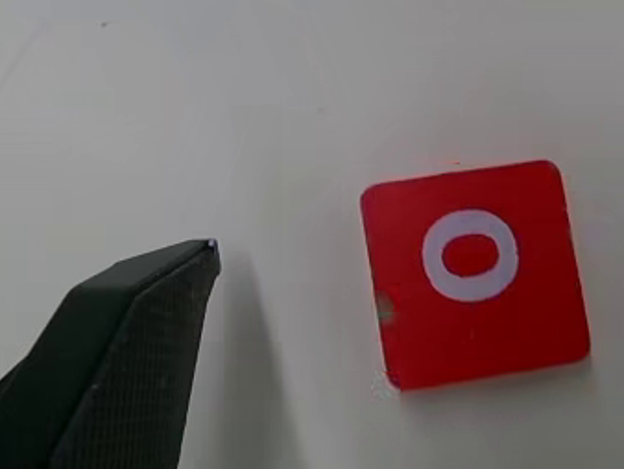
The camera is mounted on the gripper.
The estimated depth of the point at (423,453) from the camera is 4.4 in.
In camera coordinates, the point at (377,359) has a depth of 4.4 in.
Relative to the camera, the point at (344,257) sits at a depth of 4.5 in.
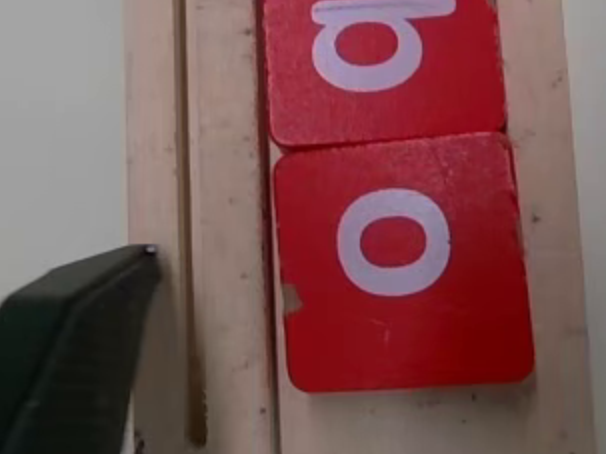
The estimated depth of the point at (467,383) from the camera is 3.7 in.
In camera coordinates, the point at (65,303) has a depth of 3.0 in.
Relative to the camera, the point at (567,249) sits at a depth of 3.9 in.
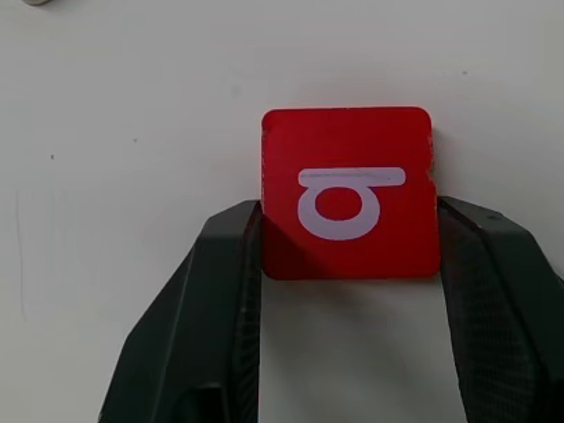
The estimated depth of the point at (361,118) from the camera is 3.9 in.
In camera coordinates, the point at (245,98) has a depth of 5.0 in.
Relative to the camera, the point at (371,114) sits at a depth of 3.9 in.
